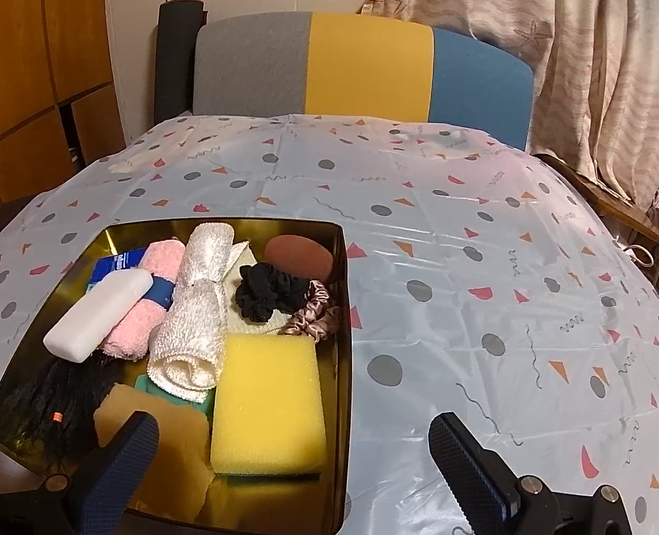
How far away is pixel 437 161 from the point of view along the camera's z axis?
673 millimetres

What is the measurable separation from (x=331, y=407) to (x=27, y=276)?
0.444 m

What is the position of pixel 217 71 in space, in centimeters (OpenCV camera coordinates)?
(-33.4, -65.6, 87.5)

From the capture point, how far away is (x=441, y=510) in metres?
0.171

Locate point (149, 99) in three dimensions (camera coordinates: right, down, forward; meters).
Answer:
(-0.749, -0.781, 1.143)

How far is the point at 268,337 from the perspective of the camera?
8.88 inches

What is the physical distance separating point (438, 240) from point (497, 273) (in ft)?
0.303

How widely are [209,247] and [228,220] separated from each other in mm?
64

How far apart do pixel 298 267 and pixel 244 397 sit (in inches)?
5.18

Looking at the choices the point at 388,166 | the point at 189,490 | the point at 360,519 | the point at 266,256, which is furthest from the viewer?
the point at 388,166

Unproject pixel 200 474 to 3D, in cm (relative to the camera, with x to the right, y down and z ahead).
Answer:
(-7.2, 11.7, 14.7)

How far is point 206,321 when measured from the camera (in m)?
0.189

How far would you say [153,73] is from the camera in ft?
3.492

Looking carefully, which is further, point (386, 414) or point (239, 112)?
point (239, 112)

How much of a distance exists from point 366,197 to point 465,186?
237 mm

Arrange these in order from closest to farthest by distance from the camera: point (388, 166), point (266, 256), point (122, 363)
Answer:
point (122, 363)
point (266, 256)
point (388, 166)

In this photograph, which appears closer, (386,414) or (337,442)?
(337,442)

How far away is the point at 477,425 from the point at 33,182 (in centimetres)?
126.8

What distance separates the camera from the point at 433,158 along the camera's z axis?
687mm

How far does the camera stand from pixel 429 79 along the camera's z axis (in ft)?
2.807

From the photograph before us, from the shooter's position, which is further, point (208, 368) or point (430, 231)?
point (430, 231)

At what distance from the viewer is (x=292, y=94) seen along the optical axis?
0.907 meters

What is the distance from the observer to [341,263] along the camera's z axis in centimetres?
29.5
